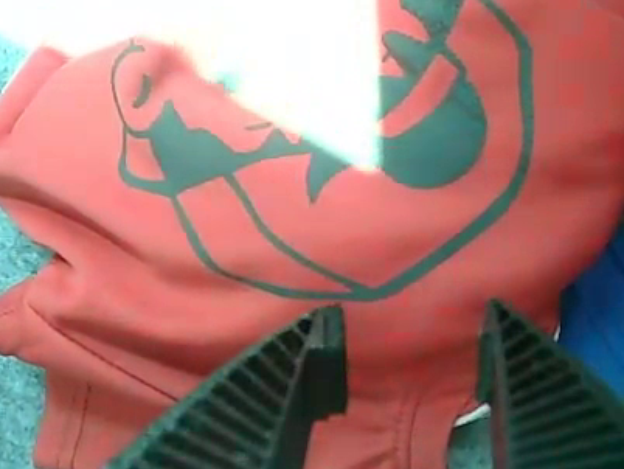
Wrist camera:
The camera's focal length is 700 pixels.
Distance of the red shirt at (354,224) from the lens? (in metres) 0.204m
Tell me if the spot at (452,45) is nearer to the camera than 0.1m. no
